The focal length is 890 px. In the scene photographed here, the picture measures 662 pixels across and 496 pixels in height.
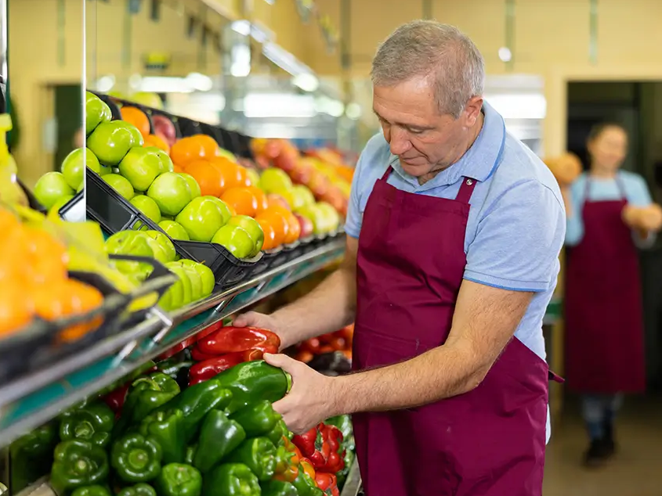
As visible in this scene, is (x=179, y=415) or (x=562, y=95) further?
(x=562, y=95)

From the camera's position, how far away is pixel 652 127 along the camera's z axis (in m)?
7.86

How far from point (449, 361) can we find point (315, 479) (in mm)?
429

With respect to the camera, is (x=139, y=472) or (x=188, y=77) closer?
(x=139, y=472)

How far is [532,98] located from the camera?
6.74m

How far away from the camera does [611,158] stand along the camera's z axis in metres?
6.05

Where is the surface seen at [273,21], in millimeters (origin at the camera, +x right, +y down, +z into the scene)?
(-361, -1432, 5624)

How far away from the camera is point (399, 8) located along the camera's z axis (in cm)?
683

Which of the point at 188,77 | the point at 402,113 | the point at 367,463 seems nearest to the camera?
the point at 402,113

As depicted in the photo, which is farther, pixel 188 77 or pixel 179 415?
pixel 188 77

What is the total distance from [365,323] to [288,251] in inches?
12.4

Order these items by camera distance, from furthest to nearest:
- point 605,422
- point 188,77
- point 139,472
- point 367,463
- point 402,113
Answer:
point 605,422, point 188,77, point 367,463, point 402,113, point 139,472

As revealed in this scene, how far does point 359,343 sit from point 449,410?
11.1 inches

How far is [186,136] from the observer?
2576 mm

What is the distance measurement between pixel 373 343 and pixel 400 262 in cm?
21

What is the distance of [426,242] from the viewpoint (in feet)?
6.52

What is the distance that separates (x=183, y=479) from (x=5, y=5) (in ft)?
2.65

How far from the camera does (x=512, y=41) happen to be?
22.2 feet

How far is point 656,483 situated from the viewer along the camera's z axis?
16.7 feet

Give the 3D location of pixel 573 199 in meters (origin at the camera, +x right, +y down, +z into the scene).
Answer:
(1.66, -0.33, 6.14)

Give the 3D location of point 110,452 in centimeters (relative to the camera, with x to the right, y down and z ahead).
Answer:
(-39, 36, 156)

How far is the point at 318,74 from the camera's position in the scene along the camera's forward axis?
6.98 metres

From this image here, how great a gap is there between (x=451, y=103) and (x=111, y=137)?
0.70m
